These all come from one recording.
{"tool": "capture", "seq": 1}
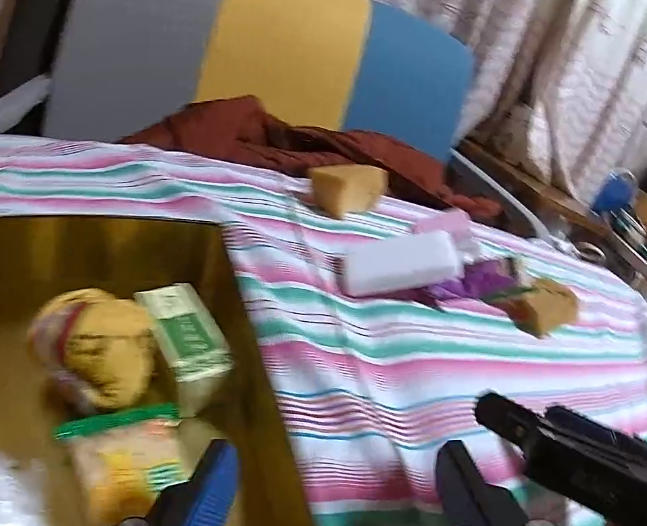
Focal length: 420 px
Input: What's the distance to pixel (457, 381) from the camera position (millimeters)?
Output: 294 millimetres
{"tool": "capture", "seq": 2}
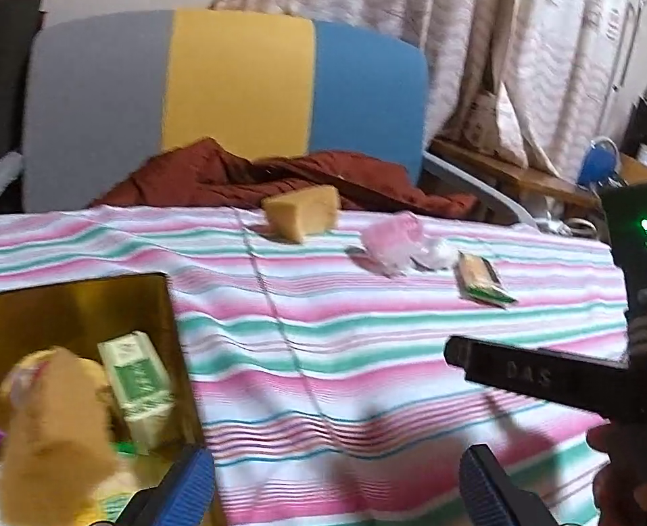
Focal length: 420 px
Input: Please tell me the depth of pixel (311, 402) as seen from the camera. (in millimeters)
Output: 259 millimetres
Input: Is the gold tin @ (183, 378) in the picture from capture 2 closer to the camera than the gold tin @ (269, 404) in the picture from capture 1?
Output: no
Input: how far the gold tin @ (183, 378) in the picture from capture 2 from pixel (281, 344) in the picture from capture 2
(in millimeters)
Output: 117 millimetres
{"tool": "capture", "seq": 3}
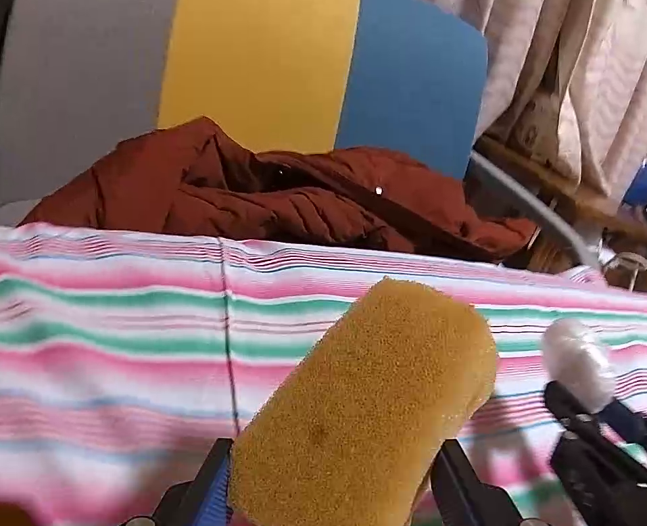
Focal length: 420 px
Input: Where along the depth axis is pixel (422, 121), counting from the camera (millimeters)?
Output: 951 millimetres
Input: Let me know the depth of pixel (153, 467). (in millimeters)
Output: 171 millimetres
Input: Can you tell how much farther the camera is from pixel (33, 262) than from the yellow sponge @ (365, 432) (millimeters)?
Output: 175 millimetres
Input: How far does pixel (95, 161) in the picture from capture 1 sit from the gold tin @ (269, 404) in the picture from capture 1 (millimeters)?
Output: 384 millimetres
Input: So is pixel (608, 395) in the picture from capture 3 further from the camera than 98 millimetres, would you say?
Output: yes
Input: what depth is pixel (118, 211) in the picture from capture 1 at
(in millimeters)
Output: 343 millimetres
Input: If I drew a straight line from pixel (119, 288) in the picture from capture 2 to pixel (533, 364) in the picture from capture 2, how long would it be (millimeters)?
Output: 265 millimetres
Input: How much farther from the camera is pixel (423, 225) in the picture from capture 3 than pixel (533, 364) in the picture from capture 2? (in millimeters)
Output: 378 millimetres
